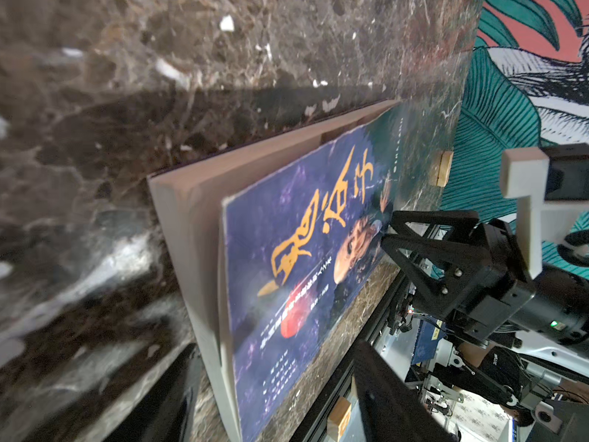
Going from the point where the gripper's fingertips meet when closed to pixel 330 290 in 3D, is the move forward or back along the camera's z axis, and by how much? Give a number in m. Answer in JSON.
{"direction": "forward", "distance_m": 0.077}

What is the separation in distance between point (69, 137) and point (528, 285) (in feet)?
0.906

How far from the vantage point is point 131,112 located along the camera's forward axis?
0.068m

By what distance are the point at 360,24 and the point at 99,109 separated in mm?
161

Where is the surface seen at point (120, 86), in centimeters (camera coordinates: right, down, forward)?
(-4.8, -3.5, 6.4)

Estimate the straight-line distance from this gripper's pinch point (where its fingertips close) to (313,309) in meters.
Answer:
0.062

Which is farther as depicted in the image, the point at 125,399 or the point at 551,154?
the point at 551,154

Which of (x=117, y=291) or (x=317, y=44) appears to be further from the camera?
(x=317, y=44)

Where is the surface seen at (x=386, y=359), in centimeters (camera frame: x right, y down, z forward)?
(17.3, 24.6, 49.5)

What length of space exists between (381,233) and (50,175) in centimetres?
23.8

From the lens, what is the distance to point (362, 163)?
0.515ft

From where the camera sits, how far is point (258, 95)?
104 mm

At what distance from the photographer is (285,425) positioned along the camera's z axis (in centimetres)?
20.3

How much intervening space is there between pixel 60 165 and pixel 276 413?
19.8 cm

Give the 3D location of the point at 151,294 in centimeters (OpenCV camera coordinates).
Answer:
(-5.1, 2.4, 8.5)

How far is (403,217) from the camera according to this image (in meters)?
0.278

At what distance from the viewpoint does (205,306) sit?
0.079 meters

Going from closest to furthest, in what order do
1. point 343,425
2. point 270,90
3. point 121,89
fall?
point 121,89
point 270,90
point 343,425

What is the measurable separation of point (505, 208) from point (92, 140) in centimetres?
79.4

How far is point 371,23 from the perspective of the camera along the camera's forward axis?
0.168 m

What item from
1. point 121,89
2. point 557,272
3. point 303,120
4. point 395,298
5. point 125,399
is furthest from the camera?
point 395,298

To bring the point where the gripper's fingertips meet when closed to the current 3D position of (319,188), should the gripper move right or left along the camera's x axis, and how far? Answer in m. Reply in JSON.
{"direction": "right", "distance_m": 0.019}

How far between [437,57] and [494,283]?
0.867 ft

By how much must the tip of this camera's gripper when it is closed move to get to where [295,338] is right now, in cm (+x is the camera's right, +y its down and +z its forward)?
(0.8, 1.4, 4.8)

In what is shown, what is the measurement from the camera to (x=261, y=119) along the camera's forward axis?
0.108m

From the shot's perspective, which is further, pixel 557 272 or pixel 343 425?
pixel 343 425

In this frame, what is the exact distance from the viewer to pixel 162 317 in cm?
9.0
